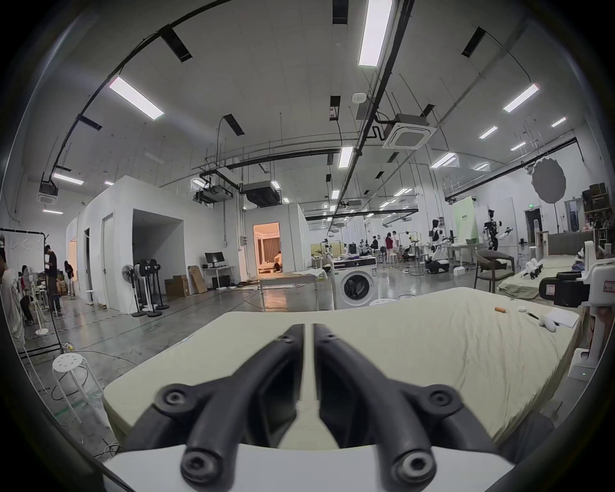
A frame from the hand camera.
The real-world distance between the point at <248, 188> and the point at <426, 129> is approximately 559.1 centimeters.
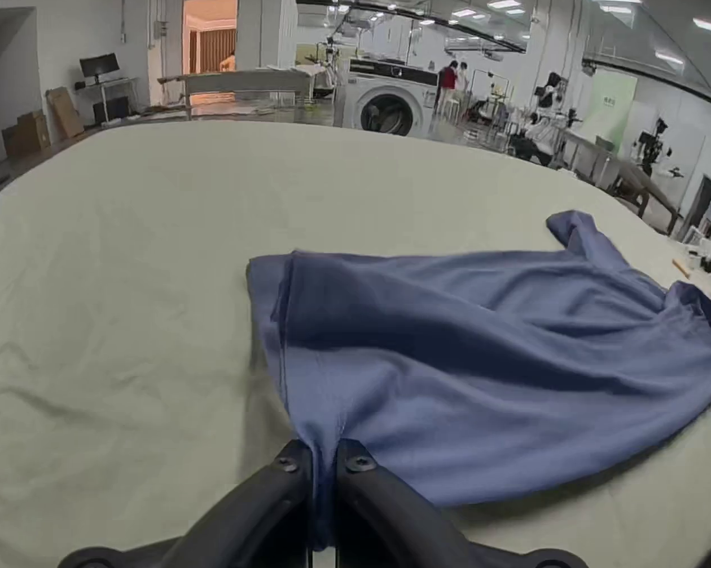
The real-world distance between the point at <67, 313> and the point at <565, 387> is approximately 39.7 centimeters.
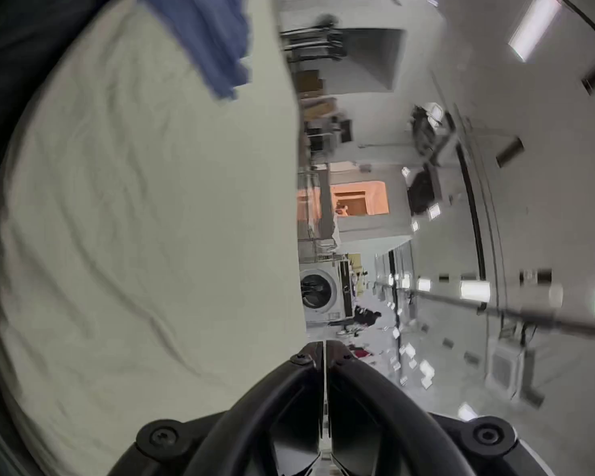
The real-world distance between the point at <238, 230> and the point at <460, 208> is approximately 875.9 centimeters.
